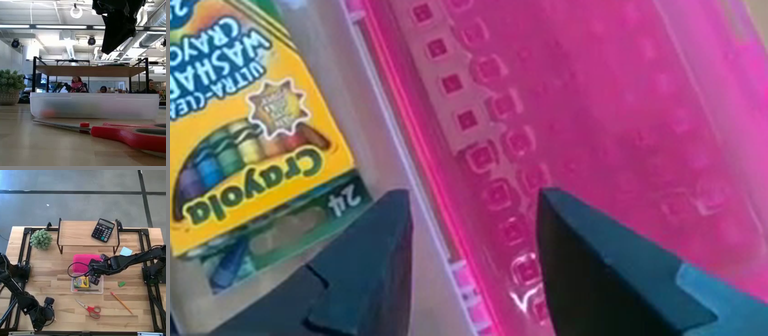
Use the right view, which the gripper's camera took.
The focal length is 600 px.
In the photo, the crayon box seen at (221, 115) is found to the left of the gripper.
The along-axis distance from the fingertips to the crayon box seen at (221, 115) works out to 4 in.
